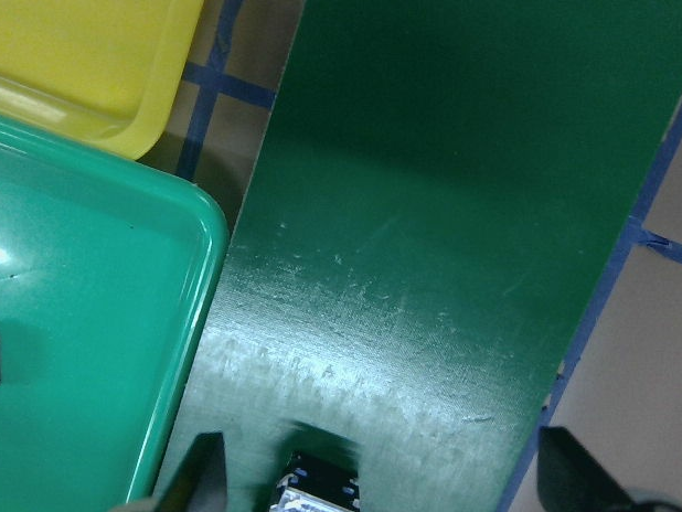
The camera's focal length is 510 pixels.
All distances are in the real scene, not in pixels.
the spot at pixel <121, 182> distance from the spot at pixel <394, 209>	5.3 inches
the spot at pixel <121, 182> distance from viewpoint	9.7 inches
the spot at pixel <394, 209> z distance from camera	8.2 inches
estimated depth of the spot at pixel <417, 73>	7.8 inches
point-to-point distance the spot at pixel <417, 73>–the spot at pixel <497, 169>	1.9 inches
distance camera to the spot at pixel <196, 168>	10.9 inches
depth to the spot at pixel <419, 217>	8.2 inches
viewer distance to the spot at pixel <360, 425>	8.9 inches
